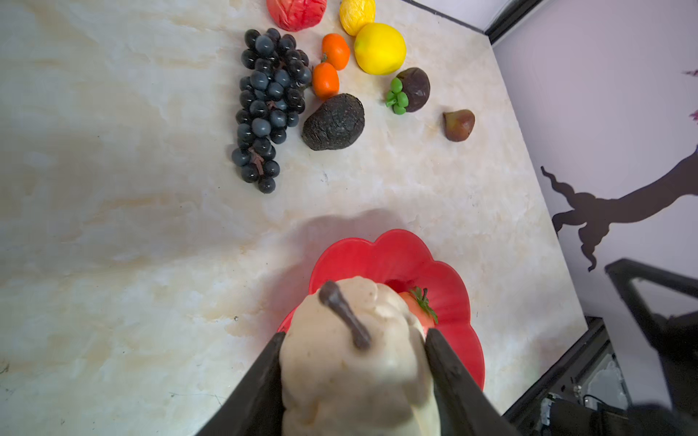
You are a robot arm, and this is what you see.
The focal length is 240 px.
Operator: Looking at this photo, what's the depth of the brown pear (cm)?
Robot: 41.9
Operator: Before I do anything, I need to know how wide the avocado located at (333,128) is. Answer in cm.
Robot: 5.4
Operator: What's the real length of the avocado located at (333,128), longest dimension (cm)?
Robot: 7.9
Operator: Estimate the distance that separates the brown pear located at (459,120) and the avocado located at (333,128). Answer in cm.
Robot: 25.5
